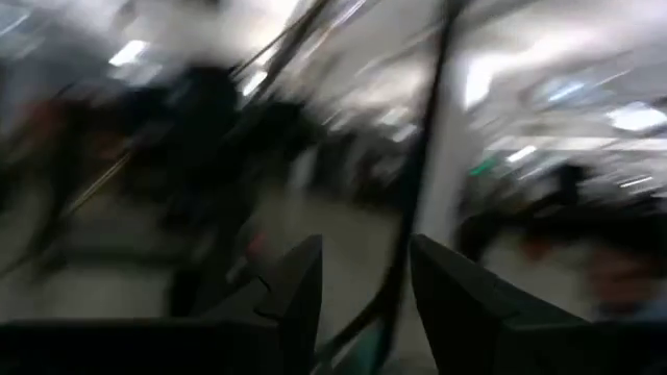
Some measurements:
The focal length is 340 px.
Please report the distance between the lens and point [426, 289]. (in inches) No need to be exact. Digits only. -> 4
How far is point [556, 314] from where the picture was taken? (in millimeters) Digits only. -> 59
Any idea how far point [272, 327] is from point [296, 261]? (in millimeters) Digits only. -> 30
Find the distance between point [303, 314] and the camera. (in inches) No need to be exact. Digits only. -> 3
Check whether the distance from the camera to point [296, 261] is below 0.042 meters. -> No.
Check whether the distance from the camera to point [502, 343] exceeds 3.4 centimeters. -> Yes.
